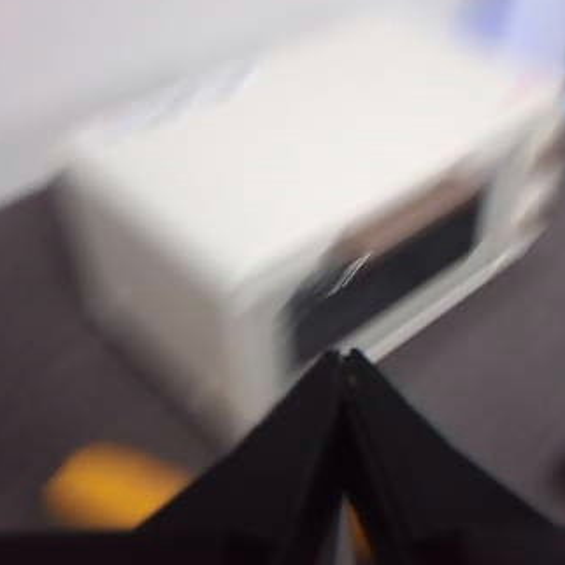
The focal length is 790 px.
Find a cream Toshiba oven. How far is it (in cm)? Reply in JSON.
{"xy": [306, 200], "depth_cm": 52.0}
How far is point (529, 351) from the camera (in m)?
0.68
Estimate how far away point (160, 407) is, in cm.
63.5
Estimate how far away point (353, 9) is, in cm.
107.1
